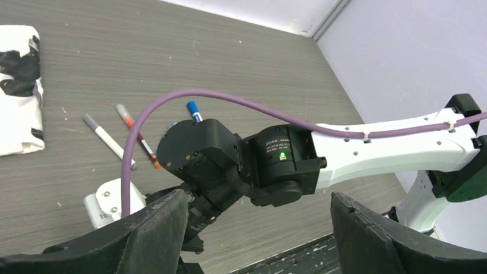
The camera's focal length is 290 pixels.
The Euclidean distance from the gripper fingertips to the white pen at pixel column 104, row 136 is 17 inches.
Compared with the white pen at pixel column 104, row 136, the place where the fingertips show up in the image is lower.
